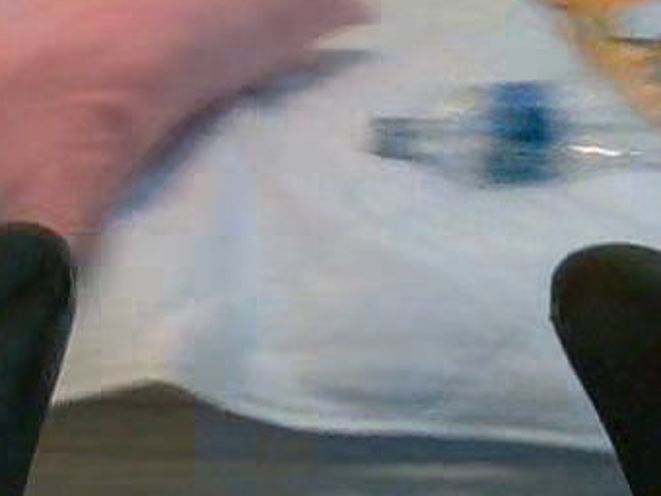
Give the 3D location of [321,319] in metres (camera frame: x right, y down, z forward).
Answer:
(-0.006, 0.038, 0.424)

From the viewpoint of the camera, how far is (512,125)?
0.502 metres

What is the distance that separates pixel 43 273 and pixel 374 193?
0.405 m

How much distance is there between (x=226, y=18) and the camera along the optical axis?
0.499 metres

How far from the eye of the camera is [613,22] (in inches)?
28.07

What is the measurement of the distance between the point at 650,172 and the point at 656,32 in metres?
0.235

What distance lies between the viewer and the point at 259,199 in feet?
1.565

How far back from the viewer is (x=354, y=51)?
2.218 feet

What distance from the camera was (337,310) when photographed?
42.7cm

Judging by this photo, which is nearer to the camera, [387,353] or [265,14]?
[387,353]

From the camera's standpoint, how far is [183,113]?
485mm

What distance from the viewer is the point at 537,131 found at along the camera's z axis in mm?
503

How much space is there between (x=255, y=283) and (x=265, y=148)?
4.86 inches

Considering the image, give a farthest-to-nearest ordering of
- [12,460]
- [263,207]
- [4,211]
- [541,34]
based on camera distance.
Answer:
1. [541,34]
2. [263,207]
3. [4,211]
4. [12,460]

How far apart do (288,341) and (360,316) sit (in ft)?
0.133

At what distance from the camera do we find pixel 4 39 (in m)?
0.409

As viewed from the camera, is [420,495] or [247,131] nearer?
[420,495]

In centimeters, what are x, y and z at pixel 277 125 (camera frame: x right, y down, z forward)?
(-3.8, -8.5, 55.0)

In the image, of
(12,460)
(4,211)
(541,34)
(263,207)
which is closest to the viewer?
(12,460)

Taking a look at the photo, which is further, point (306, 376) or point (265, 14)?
point (265, 14)

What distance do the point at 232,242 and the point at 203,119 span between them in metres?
0.127

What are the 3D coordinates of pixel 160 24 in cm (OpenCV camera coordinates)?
(-10.0, -13.1, 45.3)

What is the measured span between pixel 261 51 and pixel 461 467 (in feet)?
0.991
